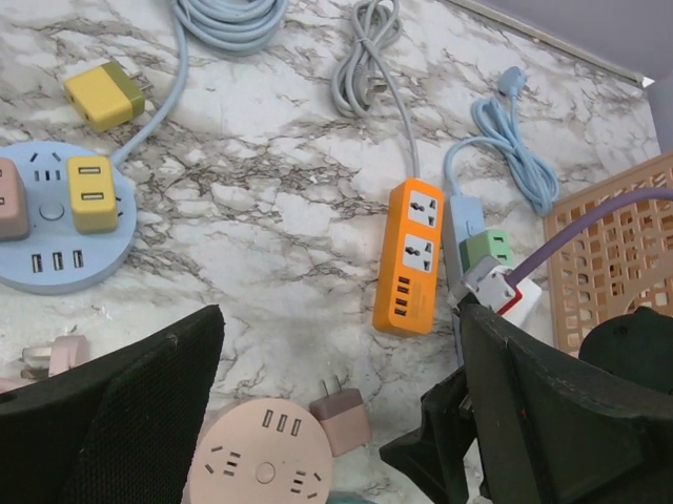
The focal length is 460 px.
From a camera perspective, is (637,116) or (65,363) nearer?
(65,363)

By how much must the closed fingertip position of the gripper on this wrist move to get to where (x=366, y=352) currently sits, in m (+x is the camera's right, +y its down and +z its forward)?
(0.027, 0.075, 0.280)

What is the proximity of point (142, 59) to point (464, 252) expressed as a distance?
355 mm

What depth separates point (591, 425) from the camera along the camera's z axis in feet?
0.21

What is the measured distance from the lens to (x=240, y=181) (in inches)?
16.75

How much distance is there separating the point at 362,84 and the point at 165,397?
1.371 ft

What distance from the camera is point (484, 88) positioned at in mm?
605

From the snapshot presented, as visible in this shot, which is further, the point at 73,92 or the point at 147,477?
the point at 73,92

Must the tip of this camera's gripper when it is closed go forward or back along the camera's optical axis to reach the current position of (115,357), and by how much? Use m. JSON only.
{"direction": "back", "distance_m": 0.048}

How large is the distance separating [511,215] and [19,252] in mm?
497

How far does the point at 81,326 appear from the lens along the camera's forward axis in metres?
0.34

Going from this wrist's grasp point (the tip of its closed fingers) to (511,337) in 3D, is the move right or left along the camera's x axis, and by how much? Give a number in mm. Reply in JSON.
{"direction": "right", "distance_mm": 40}

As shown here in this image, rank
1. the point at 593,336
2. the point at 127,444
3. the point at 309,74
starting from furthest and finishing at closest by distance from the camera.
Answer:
the point at 309,74, the point at 593,336, the point at 127,444

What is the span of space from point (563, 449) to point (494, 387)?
3.7cm

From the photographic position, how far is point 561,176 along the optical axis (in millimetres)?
621

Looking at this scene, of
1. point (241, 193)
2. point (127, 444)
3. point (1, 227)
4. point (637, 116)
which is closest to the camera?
point (127, 444)

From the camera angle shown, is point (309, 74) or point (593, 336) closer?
point (593, 336)

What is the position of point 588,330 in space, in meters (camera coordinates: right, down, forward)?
(0.290, 0.090, 0.504)

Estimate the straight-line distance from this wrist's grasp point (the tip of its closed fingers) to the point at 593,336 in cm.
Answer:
14.3

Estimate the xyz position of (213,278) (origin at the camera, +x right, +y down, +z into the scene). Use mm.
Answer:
(-103, 23, 391)

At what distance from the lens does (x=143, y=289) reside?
0.37 meters

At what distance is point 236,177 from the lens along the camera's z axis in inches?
16.73

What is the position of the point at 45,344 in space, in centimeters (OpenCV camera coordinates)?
(-20.5, 6.6, 33.2)

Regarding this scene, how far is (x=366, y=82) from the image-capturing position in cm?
47.2

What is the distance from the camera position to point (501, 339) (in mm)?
107

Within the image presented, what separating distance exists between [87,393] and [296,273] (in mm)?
344
